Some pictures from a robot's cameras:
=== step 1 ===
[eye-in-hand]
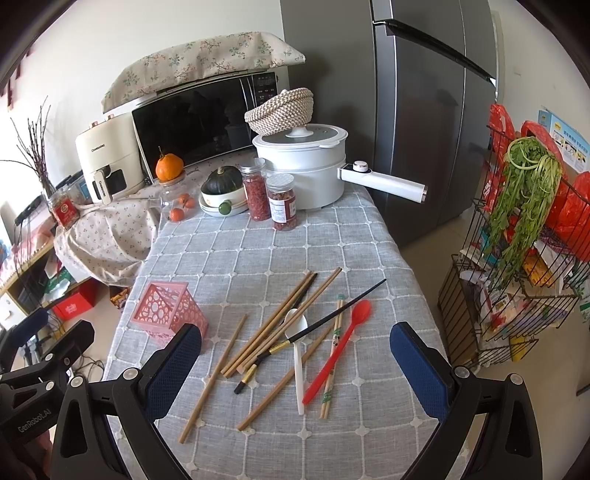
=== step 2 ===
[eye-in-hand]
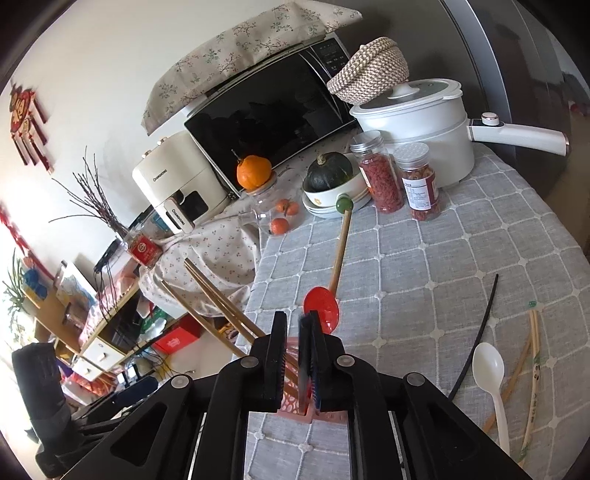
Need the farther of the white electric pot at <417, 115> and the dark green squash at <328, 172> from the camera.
The dark green squash, by depth.
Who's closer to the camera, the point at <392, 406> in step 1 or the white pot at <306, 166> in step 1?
The point at <392, 406> in step 1 is closest.
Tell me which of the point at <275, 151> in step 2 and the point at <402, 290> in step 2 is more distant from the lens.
The point at <275, 151> in step 2 is more distant.
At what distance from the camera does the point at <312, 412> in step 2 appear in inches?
Its depth is about 5.6 inches.
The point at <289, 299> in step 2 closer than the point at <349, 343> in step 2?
No.
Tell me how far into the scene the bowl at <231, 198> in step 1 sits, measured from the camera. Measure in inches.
It's about 20.6 inches away.
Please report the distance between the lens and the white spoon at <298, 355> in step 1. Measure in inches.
Depth: 11.5 inches.
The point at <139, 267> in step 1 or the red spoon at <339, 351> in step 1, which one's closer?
It looks like the red spoon at <339, 351> in step 1 is nearer.
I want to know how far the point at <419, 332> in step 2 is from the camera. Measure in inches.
About 9.1 inches from the camera.
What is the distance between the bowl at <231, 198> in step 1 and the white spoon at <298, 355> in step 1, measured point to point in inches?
Close to 15.6 inches.
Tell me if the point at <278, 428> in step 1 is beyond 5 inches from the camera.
Yes.
